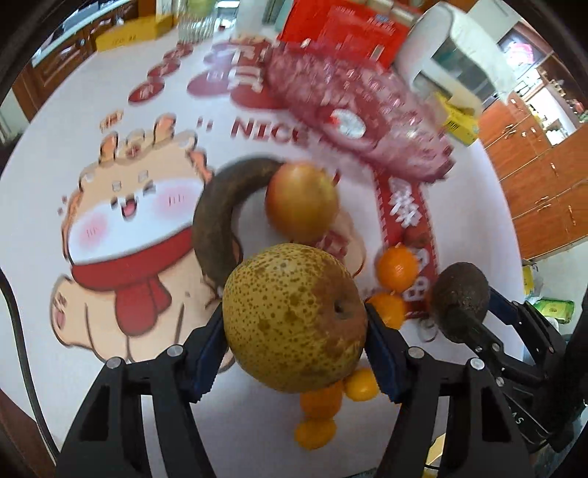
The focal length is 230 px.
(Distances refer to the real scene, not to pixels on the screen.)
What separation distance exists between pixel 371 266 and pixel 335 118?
0.205 m

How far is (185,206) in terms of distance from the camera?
0.188 m

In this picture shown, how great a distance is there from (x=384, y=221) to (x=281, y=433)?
0.247 metres

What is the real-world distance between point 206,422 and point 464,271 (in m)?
0.245

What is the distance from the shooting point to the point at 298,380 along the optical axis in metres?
0.075

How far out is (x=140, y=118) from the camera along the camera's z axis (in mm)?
199

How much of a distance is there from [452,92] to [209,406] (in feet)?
2.368

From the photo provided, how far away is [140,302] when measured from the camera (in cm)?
15.5

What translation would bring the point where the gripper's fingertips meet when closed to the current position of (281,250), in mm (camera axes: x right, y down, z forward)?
(-4, -34, -41)

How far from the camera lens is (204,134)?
8.45 inches

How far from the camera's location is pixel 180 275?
172 mm

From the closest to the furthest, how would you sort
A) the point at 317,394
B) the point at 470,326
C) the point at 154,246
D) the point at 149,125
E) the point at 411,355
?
1. the point at 411,355
2. the point at 470,326
3. the point at 317,394
4. the point at 154,246
5. the point at 149,125

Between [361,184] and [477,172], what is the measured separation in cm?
41.1

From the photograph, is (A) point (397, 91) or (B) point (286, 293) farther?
(A) point (397, 91)

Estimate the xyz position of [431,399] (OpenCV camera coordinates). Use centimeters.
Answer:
(4.3, 4.6, 4.8)

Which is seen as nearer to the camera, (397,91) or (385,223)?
(385,223)

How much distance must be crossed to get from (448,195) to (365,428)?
1.186ft

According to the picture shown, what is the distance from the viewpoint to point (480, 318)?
0.113m

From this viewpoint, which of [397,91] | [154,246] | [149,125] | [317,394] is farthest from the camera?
[397,91]

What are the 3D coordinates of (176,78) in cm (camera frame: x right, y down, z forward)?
(-17.3, -25.5, 23.1)

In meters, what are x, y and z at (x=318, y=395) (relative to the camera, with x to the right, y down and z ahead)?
(0.020, 0.110, 0.144)

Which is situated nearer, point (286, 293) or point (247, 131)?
point (286, 293)

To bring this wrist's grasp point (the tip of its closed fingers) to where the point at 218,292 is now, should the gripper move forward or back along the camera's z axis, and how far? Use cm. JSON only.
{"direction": "forward", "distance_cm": 4.6}

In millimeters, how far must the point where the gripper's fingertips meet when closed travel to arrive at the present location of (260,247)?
81

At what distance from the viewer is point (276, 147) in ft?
0.767

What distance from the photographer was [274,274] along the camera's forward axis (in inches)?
3.13

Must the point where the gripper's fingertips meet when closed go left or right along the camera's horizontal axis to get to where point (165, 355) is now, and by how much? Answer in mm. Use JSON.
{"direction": "left", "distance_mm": 47}
